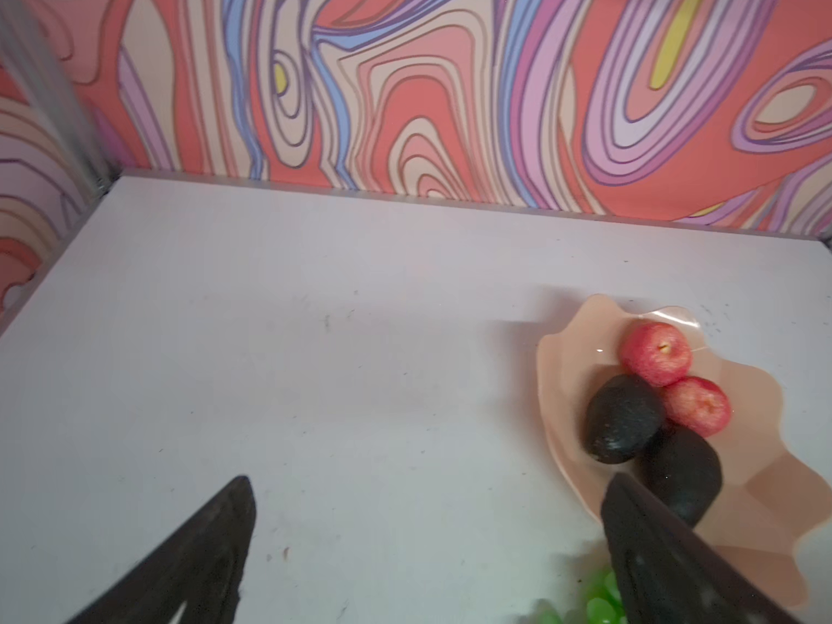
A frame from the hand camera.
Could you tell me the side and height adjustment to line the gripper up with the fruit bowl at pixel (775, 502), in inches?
12.0 in to the right / 8.2 in down
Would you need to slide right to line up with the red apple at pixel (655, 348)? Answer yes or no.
yes
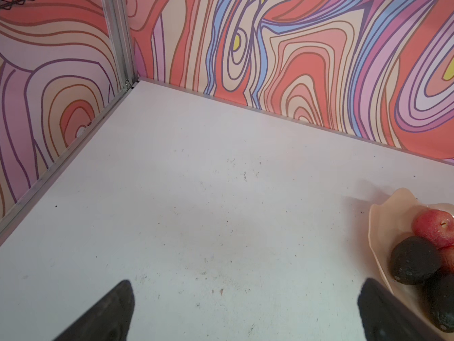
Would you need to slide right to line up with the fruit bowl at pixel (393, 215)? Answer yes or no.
yes
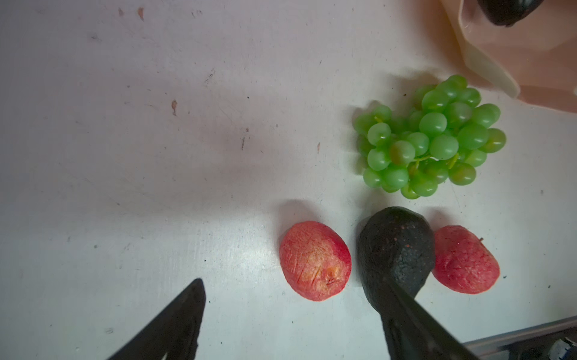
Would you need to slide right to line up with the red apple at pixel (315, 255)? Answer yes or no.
yes
